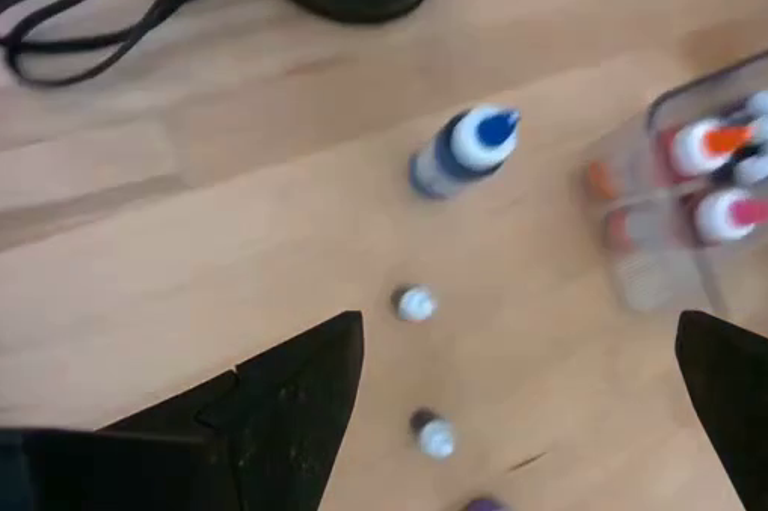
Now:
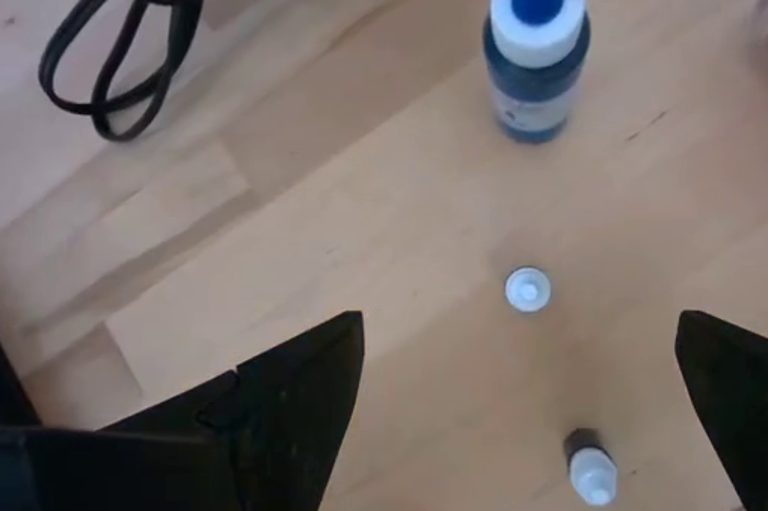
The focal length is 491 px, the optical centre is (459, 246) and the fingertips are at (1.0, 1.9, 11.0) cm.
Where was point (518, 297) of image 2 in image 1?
[417, 309]
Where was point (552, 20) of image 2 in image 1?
[495, 146]
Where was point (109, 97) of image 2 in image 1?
[27, 39]
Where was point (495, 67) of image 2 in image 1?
[438, 154]
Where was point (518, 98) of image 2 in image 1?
[442, 176]
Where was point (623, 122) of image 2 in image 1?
[490, 201]
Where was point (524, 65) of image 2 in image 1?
[468, 165]
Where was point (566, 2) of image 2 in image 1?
[507, 140]
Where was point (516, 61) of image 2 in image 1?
[463, 161]
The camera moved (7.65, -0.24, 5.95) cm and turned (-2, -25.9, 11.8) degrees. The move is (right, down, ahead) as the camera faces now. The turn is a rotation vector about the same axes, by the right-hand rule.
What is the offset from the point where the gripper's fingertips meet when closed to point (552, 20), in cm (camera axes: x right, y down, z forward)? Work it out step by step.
In image 1: (495, 146)
Lens distortion: small
Without the rotation = (495, 146) rotated by (2, 25.9, -11.8) degrees = (715, 81)
Shift in x = 715 - 552 = 163 px
Pixels from centre = 715 - 459 = 256 px
Depth = (focal length · move right - pixels from centre · move ahead) / shift = (491 · 7.65 - 256 · 5.95) / 163 = (3756.15 - 1523.2) / 163 = 2232.95 / 163 = 13.7 cm
Right of the camera = (x - centre x) · depth / focal length = (552 - 459) · 13.7 / 491 = 2.6 cm
Down from the camera = (y - centre y) · depth / focal length = (20 - 246) · 13.7 / 491 = -6.3 cm
Offset = (right, down, depth) - fingertips = (2.6, -6.3, 13.7) - (1.0, 1.9, 11.0) = (1.6, -8.2, 2.7) cm
Would closing now pinch that exact spot? no
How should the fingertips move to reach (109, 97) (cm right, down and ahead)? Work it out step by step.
In image 1: (27, 39)
Lens distortion: small
Without the rotation = (27, 39) rotated by (2, 25.9, -11.8) degrees = (295, 122)
Shift in x = 295 - 109 = 186 px
Pixels from centre = 295 - 459 = -164 px
Depth = (focal length · move right - pixels from centre · move ahead) / shift = (491 · 7.65 - (-164) · 5.95) / 186 = (3756.15 - (-975.8)) / 186 = 4731.95 / 186 = 25.4 cm
Right of the camera ≈ -18.4 cm
Down from the camera ≈ -7.9 cm
Offset = (right, down, depth) - fingertips = (-18.4, -7.9, 25.4) - (1.0, 1.9, 11.0) = (-19.4, -9.8, 14.4) cm
Would closing now pinch that exact spot? no
